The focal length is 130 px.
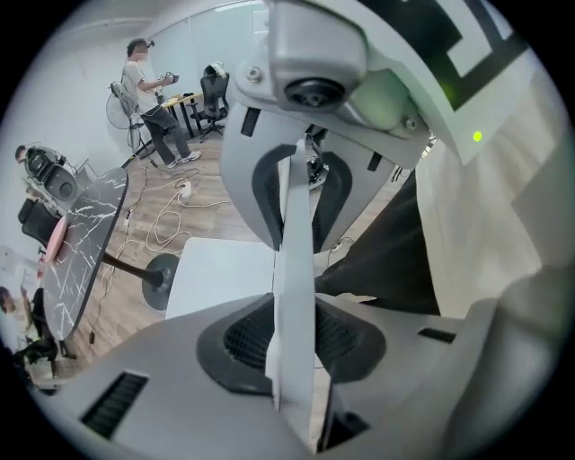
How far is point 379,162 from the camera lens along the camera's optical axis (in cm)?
9.1

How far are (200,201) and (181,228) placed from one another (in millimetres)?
312

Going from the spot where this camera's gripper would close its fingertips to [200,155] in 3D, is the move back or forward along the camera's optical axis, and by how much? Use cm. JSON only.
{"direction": "forward", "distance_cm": 143.8}

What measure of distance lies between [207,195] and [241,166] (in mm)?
1348

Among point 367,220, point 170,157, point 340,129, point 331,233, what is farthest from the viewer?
point 170,157

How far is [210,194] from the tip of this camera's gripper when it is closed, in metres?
1.38

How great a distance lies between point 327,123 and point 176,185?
1.76 m

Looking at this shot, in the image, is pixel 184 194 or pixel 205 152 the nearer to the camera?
pixel 184 194

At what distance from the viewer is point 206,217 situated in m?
1.06

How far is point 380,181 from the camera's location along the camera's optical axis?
0.10 meters

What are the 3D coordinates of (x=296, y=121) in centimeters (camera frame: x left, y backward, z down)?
(-0.6, -8.5, -8.0)

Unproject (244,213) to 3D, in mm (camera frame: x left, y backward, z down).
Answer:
(37, -111, -14)

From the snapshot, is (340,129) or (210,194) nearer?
(340,129)

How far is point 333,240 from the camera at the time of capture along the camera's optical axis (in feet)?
0.41

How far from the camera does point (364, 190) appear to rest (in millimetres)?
98

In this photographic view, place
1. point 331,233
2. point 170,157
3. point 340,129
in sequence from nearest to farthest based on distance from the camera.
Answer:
1. point 340,129
2. point 331,233
3. point 170,157

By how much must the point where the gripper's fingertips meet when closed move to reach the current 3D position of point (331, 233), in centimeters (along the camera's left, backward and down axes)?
(-3.1, -0.9, -5.0)

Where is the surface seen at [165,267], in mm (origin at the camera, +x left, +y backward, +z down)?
(903, -779, 278)

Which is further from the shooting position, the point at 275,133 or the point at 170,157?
the point at 170,157

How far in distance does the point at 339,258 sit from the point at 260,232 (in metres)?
0.94

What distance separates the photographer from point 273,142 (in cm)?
9.0

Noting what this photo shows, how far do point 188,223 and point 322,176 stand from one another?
131.9cm

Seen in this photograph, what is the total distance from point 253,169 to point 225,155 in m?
0.03

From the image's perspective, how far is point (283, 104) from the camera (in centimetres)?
8.2

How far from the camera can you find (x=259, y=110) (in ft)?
0.28

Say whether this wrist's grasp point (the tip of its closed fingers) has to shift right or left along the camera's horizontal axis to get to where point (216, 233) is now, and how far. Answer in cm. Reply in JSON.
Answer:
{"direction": "left", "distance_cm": 57.2}

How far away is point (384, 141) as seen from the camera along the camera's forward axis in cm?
8.5
